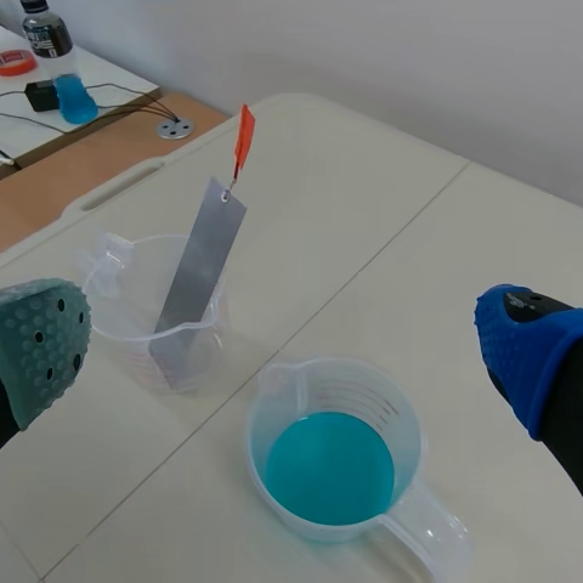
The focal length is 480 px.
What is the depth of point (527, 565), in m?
0.285
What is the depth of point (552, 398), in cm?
9.1
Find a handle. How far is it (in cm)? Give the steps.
Position in the image: (418, 519)
Opposite edges: (414, 551), (452, 516)
Apparent size = √((452 - 414)² + (551 - 516)²) = 52 px
Physical size ≈ 2.5 cm
Depth = focal length · physical size / apparent size = 480 · 2.5 / 52 = 23.1 cm
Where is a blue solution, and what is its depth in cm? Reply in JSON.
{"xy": [78, 106], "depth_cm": 94.0}
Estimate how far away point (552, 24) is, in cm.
53.0
